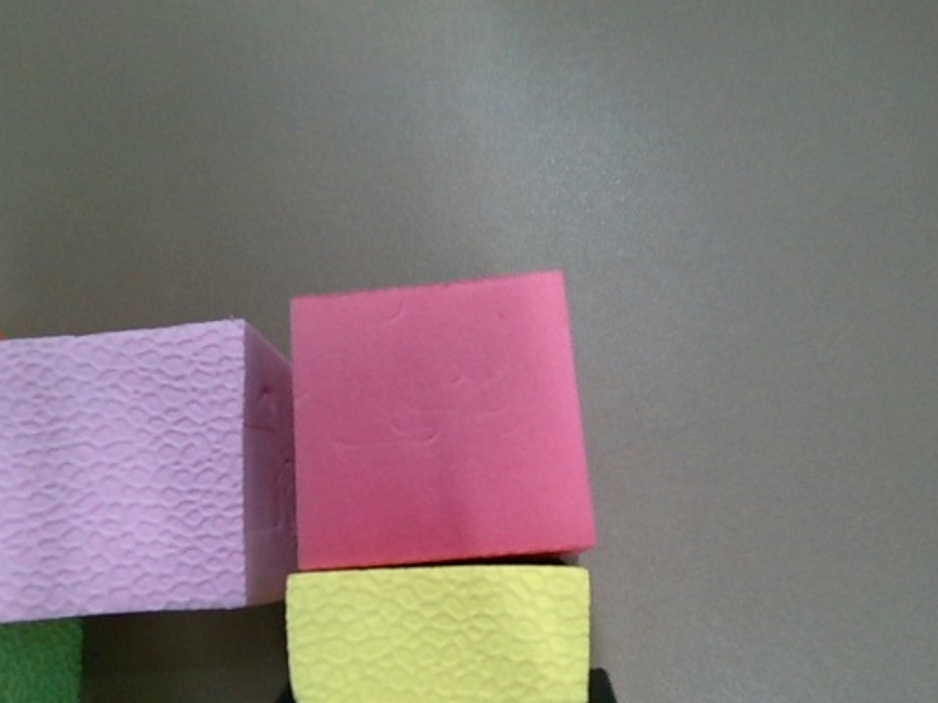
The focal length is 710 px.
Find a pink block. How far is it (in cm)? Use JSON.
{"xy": [439, 432], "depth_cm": 14.3}
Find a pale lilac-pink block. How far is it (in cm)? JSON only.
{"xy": [129, 457], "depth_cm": 14.0}
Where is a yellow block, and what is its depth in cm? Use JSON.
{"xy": [439, 678], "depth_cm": 13.8}
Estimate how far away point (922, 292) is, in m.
0.209
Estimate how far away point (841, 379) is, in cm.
20.5
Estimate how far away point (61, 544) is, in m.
0.138
